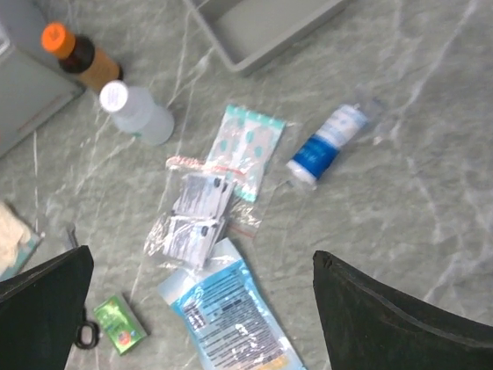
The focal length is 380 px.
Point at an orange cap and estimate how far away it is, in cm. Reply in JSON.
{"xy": [57, 39], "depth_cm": 36.9}
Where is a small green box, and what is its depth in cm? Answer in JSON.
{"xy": [114, 315], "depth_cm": 41.3}
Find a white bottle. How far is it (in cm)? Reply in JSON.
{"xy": [142, 119], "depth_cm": 36.8}
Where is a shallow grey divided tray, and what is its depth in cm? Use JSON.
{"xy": [251, 26], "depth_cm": 41.6}
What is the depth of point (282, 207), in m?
0.391
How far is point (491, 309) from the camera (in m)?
0.332
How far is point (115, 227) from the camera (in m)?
0.443
